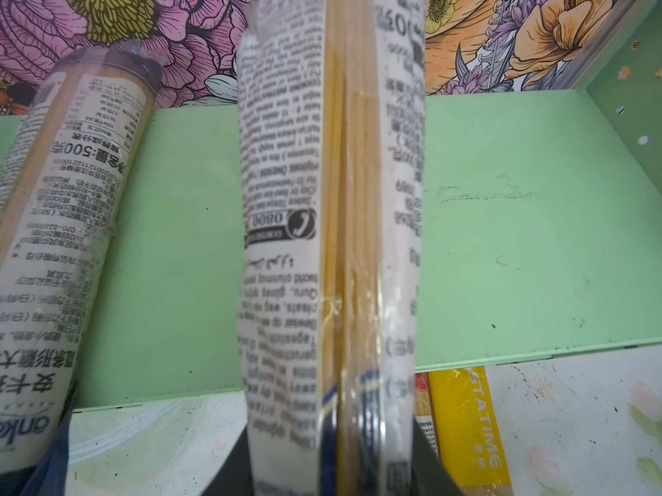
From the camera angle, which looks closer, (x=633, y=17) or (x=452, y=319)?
(x=452, y=319)

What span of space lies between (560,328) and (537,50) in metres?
0.522

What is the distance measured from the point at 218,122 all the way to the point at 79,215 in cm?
11.0

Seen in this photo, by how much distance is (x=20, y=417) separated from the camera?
0.114 meters

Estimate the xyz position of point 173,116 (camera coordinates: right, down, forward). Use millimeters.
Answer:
(-123, -97, 215)

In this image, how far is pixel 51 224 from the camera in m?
0.142

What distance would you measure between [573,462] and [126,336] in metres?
0.524

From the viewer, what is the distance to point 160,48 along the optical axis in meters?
0.305

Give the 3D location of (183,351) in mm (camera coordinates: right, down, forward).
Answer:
(-78, 51, 150)

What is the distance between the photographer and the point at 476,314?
0.530 ft

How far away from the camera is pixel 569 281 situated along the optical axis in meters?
0.171

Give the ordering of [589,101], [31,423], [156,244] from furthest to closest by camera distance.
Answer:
[589,101], [156,244], [31,423]

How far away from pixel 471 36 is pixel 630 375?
0.522 meters

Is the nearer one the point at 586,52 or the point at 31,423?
the point at 31,423

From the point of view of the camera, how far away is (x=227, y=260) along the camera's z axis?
0.559 ft

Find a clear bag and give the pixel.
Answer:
[280,193]

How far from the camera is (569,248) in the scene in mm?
180

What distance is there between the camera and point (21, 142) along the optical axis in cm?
16.0
